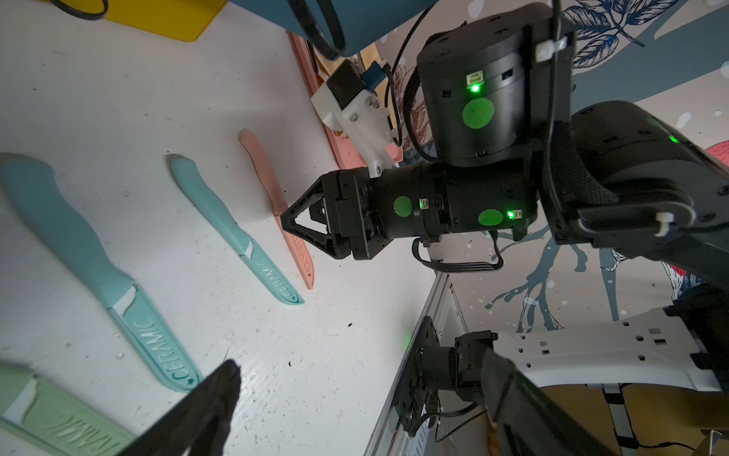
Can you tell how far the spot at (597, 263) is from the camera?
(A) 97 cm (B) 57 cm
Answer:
(B) 57 cm
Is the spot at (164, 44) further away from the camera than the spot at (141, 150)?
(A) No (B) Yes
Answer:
(B) Yes
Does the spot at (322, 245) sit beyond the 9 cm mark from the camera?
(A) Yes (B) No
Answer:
(A) Yes
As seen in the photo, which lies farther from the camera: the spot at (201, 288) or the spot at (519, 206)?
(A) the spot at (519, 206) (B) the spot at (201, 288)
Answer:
(B) the spot at (201, 288)
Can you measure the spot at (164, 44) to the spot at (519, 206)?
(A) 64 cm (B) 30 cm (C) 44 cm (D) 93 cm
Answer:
(B) 30 cm
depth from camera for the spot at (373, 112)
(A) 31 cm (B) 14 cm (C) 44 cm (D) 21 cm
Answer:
(D) 21 cm
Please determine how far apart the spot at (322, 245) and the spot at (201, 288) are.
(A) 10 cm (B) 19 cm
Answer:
(A) 10 cm
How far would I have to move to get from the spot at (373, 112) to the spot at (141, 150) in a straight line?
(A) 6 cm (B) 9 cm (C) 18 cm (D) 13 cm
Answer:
(C) 18 cm
